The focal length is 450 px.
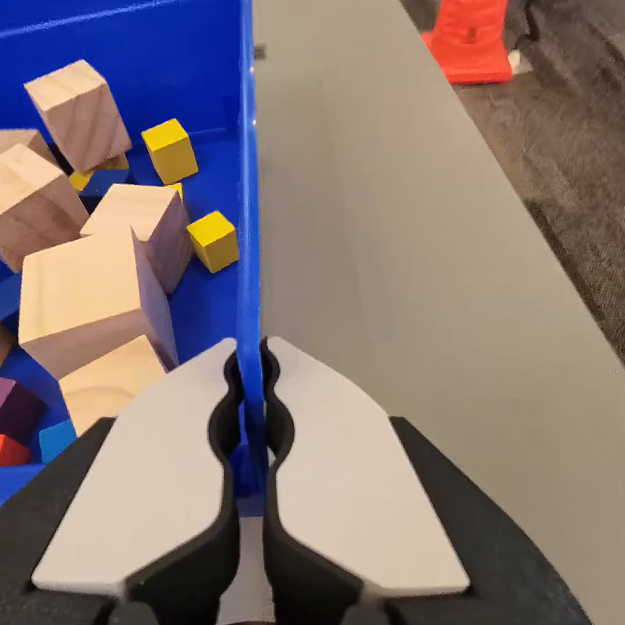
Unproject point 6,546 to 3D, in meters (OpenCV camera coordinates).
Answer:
(-0.046, 0.035, 0.057)

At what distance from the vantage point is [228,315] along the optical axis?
0.749 feet

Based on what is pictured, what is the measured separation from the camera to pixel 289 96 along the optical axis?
1.262 feet

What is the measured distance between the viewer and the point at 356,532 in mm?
68

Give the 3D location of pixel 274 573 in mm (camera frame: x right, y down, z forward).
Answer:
(-7, 44, 68)

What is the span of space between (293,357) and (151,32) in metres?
0.27

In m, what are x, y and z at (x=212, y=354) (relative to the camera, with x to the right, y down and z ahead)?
(-0.027, 0.012, 0.112)

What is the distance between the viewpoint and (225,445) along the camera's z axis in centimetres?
9.6

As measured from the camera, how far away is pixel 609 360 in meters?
0.23

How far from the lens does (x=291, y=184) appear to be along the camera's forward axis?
316 mm

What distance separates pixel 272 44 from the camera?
1.436ft

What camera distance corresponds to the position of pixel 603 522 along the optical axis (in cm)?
18.4

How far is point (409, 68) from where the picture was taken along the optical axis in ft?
1.33
